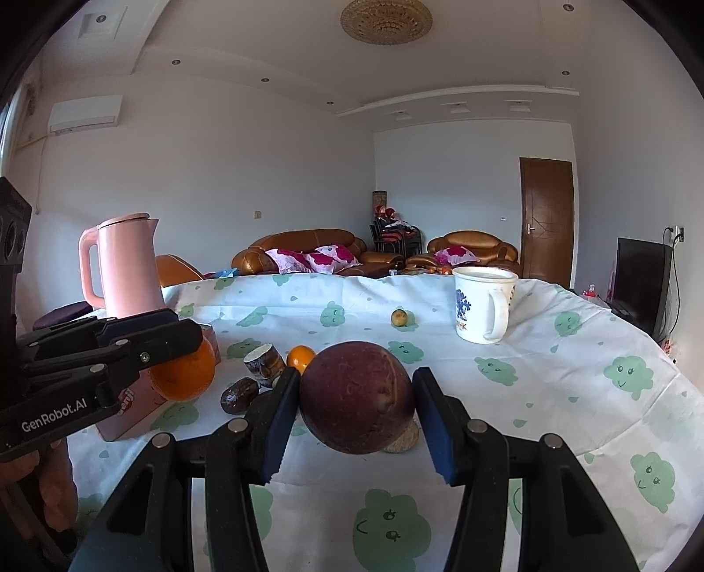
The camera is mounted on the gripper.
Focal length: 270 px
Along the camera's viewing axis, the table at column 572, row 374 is 8.9 in out.
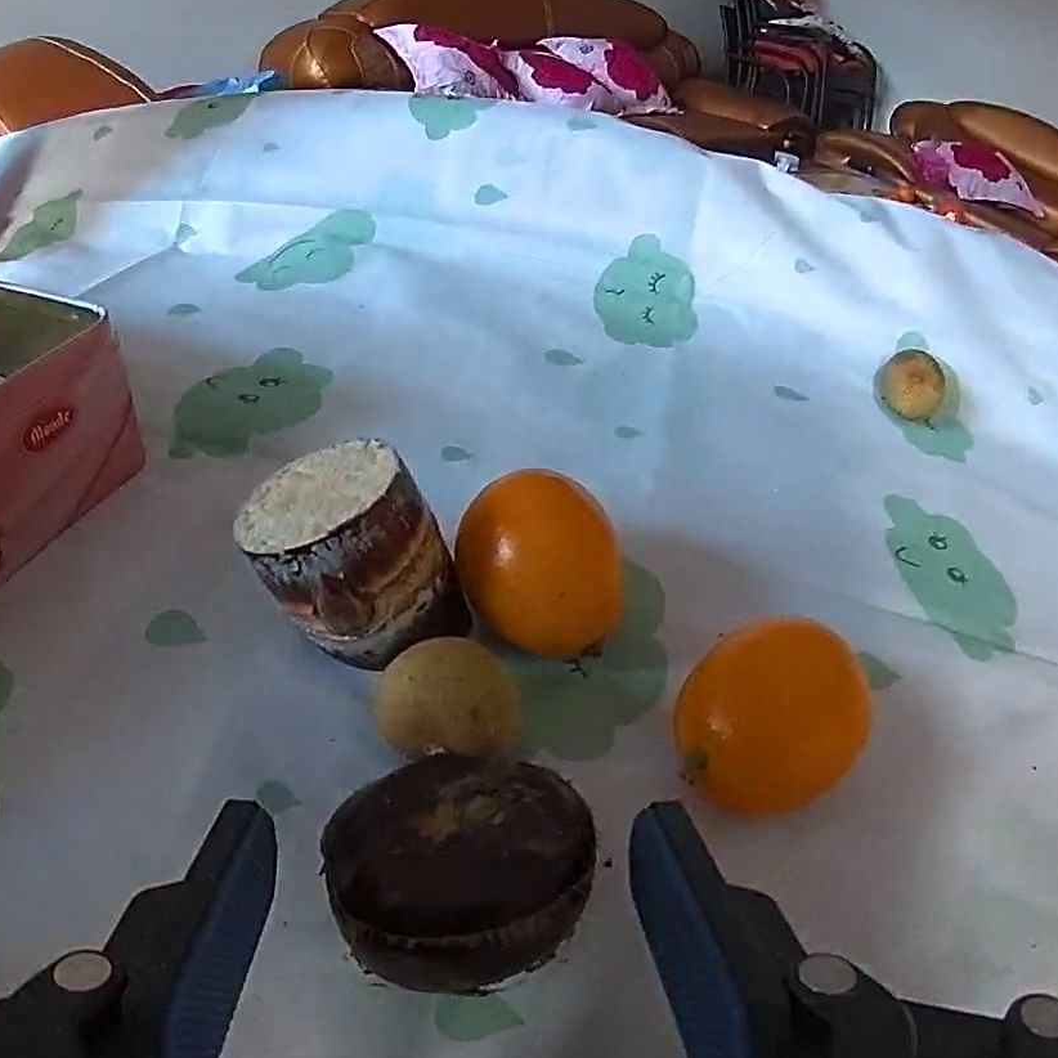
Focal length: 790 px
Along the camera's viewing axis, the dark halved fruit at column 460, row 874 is 4.2 in out.
